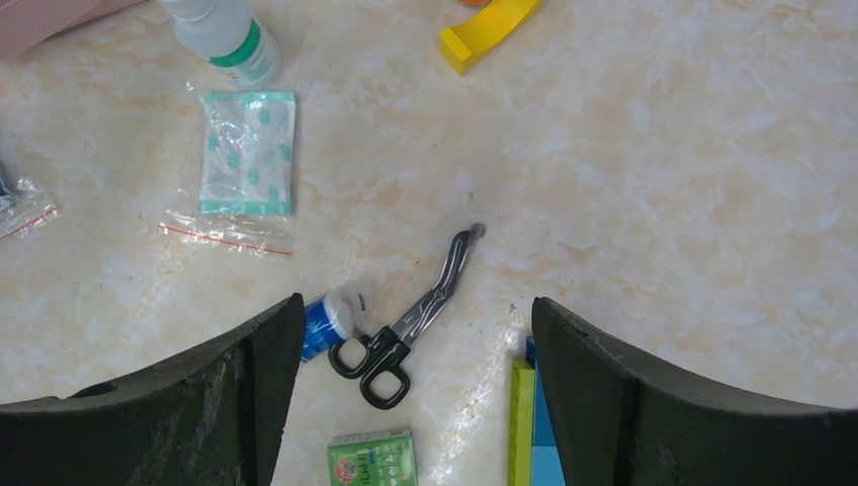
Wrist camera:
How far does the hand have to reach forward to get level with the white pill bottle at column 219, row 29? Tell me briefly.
It's 17.4 cm.

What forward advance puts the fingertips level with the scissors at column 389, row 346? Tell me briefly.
6.4 cm ahead.

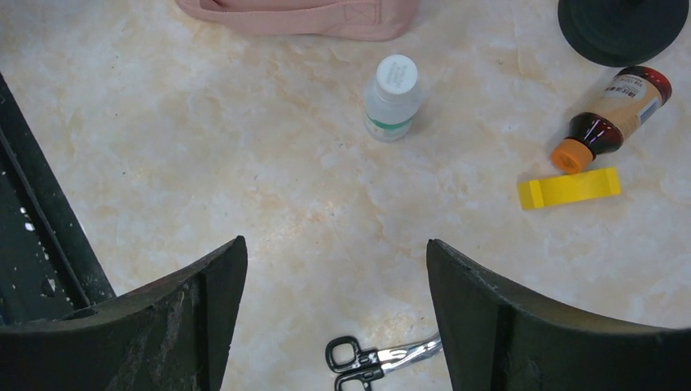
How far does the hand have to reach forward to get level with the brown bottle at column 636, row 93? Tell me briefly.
It's 16.9 cm.

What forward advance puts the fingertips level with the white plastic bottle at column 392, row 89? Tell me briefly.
13.2 cm ahead.

